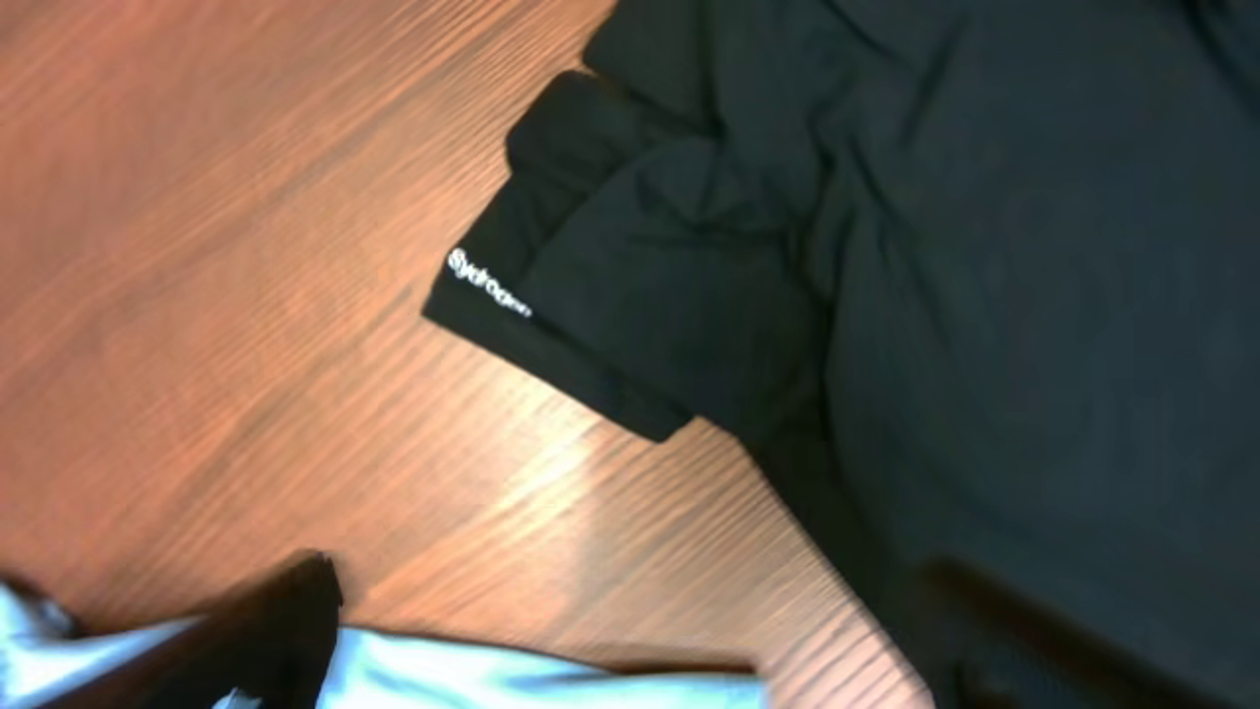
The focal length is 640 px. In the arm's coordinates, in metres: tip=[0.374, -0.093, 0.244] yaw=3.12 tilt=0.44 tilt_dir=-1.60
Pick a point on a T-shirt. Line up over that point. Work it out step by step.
T-shirt: pixel (863, 233)
Spot straight below the gripper: (624, 424)
Error right in the picture: about 0.127 m
Error up in the picture: about 0.103 m
Picture right, in the arm's axes = (cos(yaw), sin(yaw)) = (cos(3.12), sin(3.12)) = (-1.000, 0.022)
Picture up, in the arm's axes = (-sin(yaw), cos(yaw)) = (-0.022, -1.000)
Move = error right * picture right + error up * picture up = 0.127 * (-1.000, 0.022) + 0.103 * (-0.022, -1.000) = (-0.129, -0.100) m
Target = tip + move = (0.374, -0.093) + (-0.129, -0.100) = (0.245, -0.193) m
Distance to move = sqrt((-0.129)^2 + (-0.100)^2) = 0.163 m
Lined up to begin with (within 0.02 m)? 0.163 >= 0.02, so no
